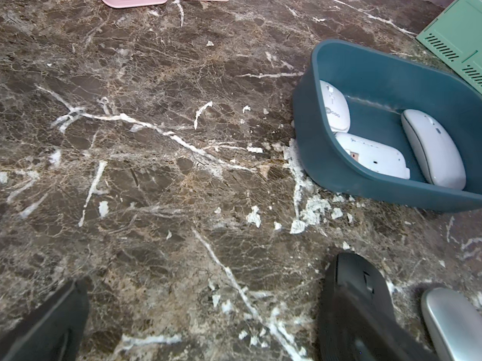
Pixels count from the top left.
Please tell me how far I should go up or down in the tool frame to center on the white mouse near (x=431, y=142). For the arm to point straight at the white mouse near (x=431, y=142), its up/down shift in the tool frame is 46 mm down.
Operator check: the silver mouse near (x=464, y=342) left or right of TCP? To grasp the silver mouse near (x=464, y=342), the jaws have to slide right.
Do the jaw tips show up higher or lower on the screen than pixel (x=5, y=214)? The jaw tips are lower in the photo.
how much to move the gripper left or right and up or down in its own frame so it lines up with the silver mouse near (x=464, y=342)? Aligning the claw with the silver mouse near (x=464, y=342) in the end effector's frame takes 218 mm right and 147 mm down.
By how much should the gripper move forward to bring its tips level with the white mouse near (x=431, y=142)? Ignoring sideways offset, the white mouse near (x=431, y=142) is ahead of the fingertips along the tool axis by 220 mm.
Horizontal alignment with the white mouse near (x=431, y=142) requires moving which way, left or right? Compared with the jaws, the white mouse near (x=431, y=142) is off to the right.
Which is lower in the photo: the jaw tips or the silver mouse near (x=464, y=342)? In the photo, the silver mouse near (x=464, y=342) appears lower than the jaw tips.
